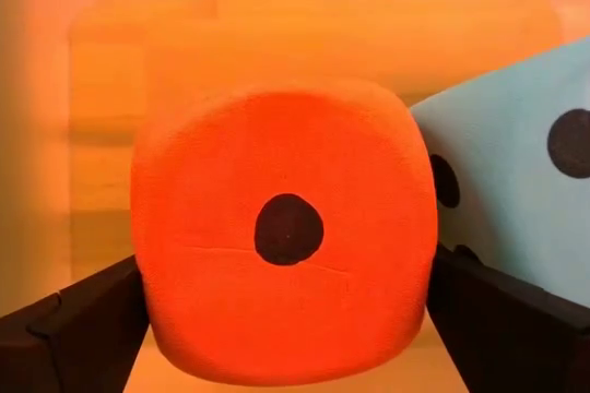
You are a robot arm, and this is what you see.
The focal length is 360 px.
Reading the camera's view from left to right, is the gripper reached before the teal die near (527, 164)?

yes

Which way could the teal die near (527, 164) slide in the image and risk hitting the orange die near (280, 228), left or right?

left

